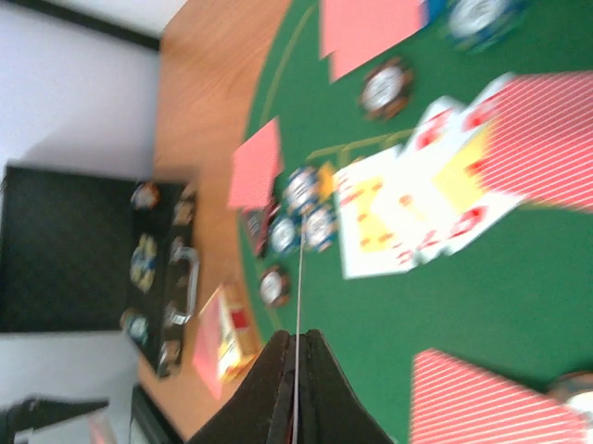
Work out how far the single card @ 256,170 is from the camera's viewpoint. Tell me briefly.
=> That's 40.0 cm.
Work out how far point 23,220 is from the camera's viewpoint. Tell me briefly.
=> That's 60.4 cm.
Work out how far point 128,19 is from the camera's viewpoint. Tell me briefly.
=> That's 68.1 cm.
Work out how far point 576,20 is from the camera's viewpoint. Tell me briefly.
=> That's 17.8 cm.
